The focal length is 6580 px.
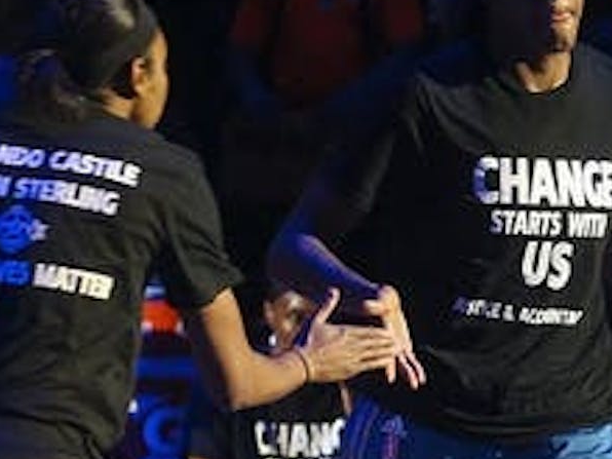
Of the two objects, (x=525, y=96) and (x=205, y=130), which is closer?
(x=525, y=96)

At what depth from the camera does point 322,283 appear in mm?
13094

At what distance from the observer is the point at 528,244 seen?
43.5 ft

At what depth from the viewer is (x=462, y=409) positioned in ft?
43.5

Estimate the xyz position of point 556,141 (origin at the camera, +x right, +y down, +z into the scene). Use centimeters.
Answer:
(51, -18, 1334)

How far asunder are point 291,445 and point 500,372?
428 cm

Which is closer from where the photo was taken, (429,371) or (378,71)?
(429,371)

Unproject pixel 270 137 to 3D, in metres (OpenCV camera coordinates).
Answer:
(-0.11, -0.29, 20.49)

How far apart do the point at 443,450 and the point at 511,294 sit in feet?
1.15

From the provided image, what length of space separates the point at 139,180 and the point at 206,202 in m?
0.28

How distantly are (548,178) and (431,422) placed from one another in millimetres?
551

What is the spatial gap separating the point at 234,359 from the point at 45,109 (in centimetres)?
72

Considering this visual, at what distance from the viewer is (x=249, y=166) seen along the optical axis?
2052 cm

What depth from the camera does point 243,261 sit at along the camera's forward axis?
67.7 feet

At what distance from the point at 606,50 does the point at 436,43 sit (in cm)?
525

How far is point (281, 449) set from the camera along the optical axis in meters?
17.5

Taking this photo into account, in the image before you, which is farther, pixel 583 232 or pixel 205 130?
pixel 205 130

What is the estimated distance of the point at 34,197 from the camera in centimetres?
1144

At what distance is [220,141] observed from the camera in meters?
21.5

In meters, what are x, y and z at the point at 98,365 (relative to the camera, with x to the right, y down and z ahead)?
(-0.36, 0.24, 11.53)

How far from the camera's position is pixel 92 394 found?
11.5m
